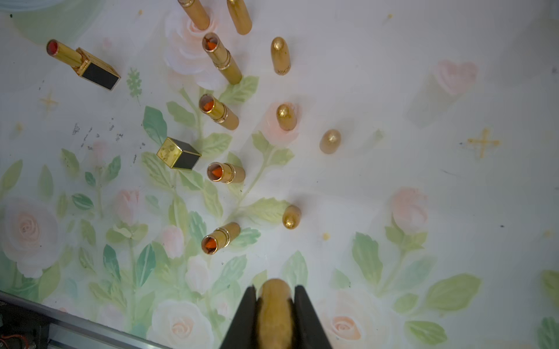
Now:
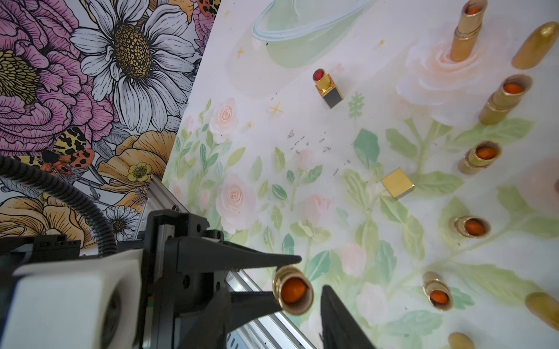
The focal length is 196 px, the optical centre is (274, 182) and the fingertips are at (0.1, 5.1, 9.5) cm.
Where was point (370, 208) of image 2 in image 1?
[174, 185]
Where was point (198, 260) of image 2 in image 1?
out of view
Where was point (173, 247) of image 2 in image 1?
out of view
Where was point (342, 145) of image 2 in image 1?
[133, 128]
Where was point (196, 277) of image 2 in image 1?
out of view
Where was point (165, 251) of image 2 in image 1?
out of view
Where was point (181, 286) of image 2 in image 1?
out of view
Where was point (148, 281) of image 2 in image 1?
out of view
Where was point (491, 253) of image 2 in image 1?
[260, 189]
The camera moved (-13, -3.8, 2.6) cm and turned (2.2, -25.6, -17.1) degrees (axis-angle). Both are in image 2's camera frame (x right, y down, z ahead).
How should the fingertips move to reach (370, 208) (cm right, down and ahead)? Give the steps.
In image 1: (174, 185)
Lens distortion: small
With the camera's turn undone = (174, 185) rotated by (-2.2, 25.6, 17.1) degrees = (270, 178)
Shift in x = 270 − 370 = -100 px
Pixels from centre = 270 − 274 = -4 px
Depth = (focal length × move right − pixels from centre × move ahead) ÷ shift = (196 × (-13) − (-4) × 2.6) ÷ (-100) = (-2548 − (-10.4)) ÷ (-100) = -2537.6 ÷ (-100) = 25.4 cm
Right of the camera ≈ 12.5 cm
Down from the camera ≈ 3.2 cm
Offset = (right, down, depth) − fingertips = (12.5, 3.2, 25.4) − (0.1, 5.1, 9.5) = (12.4, -1.9, 15.9) cm
If I closed now, would that point be between the fingertips? no
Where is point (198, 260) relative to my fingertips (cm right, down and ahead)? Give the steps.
In image 1: out of view, so can't triangulate
Depth by eye ≈ 12.6 cm
Right of the camera ≈ -4.9 cm
Down from the camera ≈ 4.7 cm
Offset = (right, down, depth) − fingertips = (-4.9, 4.7, 12.6) − (0.1, 5.1, 9.5) = (-5.0, -0.4, 3.1) cm
If I closed now, would that point be between the fingertips? no
